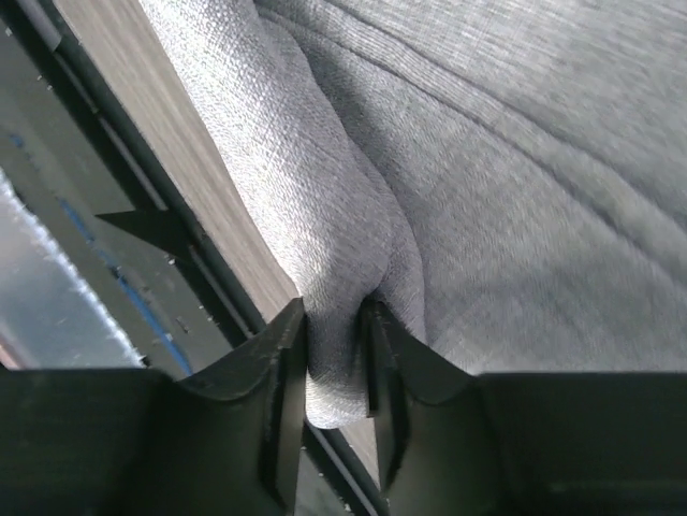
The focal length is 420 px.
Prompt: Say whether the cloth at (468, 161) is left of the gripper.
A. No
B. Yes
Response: A. No

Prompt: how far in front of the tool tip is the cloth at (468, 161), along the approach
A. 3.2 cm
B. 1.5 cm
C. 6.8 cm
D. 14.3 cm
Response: B. 1.5 cm

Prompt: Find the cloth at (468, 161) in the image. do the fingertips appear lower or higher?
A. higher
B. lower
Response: B. lower

